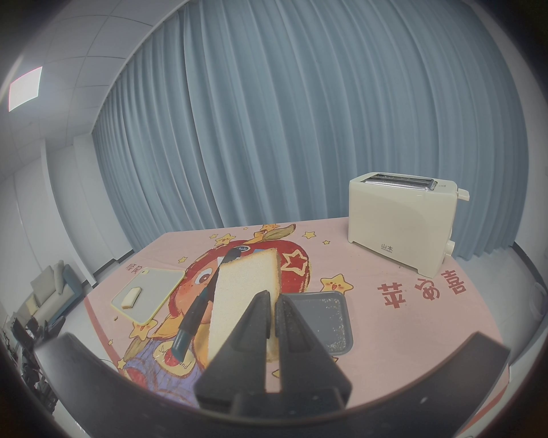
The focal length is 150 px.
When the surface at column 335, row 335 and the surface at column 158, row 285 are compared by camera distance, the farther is the surface at column 158, row 285.
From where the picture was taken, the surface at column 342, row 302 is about 21 centimeters away.
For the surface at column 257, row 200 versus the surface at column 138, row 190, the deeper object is the surface at column 138, row 190.
